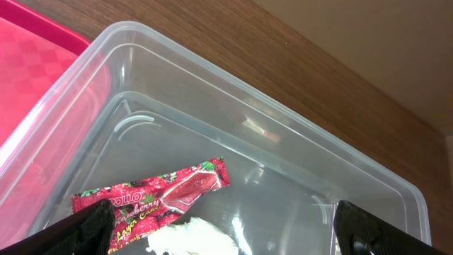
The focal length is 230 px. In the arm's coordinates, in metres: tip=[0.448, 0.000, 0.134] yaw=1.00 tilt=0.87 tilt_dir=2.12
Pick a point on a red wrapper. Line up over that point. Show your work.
Red wrapper: pixel (151, 200)
Spot straight below the gripper: (163, 207)
Gap right in the picture ~ -0.009 m
Gap up in the picture ~ 0.005 m
Picture right, in the arm's axes = (cos(yaw), sin(yaw)) = (cos(1.00), sin(1.00)) = (0.540, 0.841)
Picture up, in the arm's axes = (-sin(yaw), cos(yaw)) = (-0.841, 0.540)
Move = gap right * picture right + gap up * picture up = -0.009 * (0.540, 0.841) + 0.005 * (-0.841, 0.540) = (-0.009, -0.005) m
New position = tip + move = (0.448, 0.000) + (-0.009, -0.005) = (0.439, -0.005) m
Distance to move = sqrt((-0.009)**2 + (-0.005)**2) = 0.010 m
Lined up already (within 0.02 m)? 0.010 < 0.02, so yes
